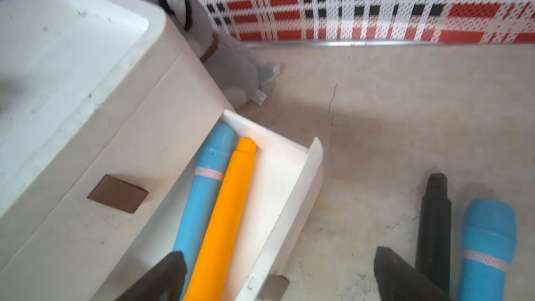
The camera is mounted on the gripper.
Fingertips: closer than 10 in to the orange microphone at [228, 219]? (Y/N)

Y

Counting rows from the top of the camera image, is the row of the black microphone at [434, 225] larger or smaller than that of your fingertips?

Smaller

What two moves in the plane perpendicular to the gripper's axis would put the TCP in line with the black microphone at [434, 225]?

Right by 7.7 in, down by 3.9 in

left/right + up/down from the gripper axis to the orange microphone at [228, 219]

Left by 2.3 in, down by 3.0 in

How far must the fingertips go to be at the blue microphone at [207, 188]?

6.9 in

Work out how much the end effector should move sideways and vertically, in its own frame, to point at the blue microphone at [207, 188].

Left by 3.5 in, down by 2.3 in

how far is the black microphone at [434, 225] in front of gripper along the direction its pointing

4.9 in

